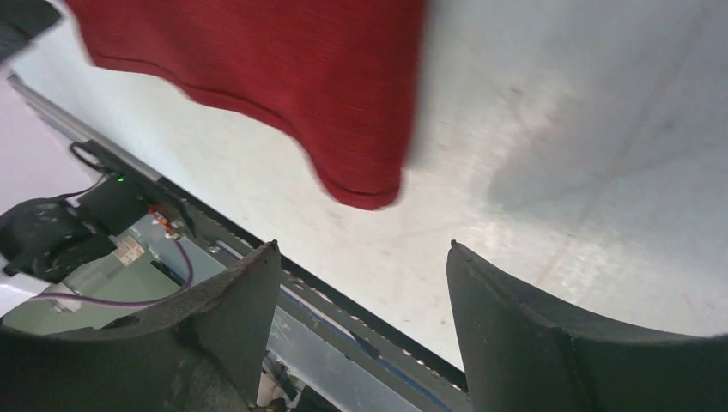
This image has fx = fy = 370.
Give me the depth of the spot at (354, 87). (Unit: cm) 12.0 cm.
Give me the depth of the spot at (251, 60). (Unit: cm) 16.8 cm.
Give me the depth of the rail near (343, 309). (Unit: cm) 33.5 cm.
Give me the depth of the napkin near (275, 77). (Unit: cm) 16.0 cm.
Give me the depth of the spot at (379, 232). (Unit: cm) 21.1 cm.
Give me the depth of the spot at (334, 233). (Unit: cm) 24.6 cm.
